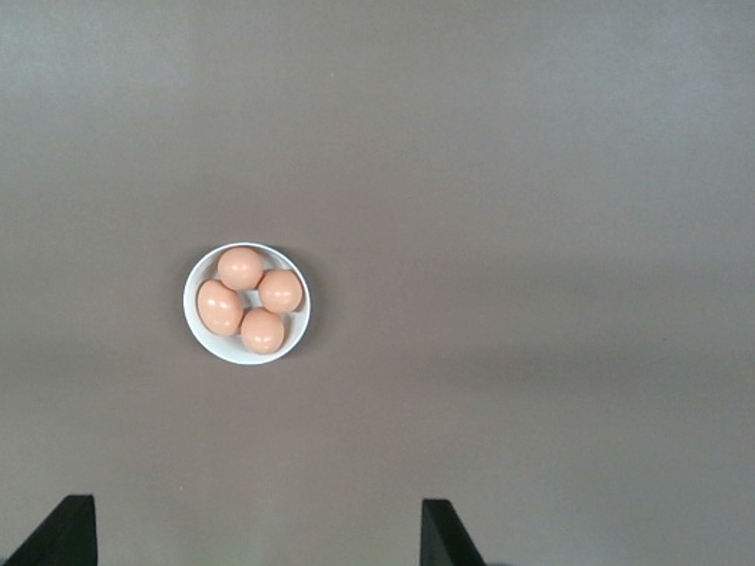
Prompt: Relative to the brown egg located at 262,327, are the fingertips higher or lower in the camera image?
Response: The fingertips are lower in the camera image.

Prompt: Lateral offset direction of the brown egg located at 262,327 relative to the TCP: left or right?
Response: Hmm, left.

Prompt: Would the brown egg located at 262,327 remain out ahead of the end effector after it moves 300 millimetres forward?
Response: yes

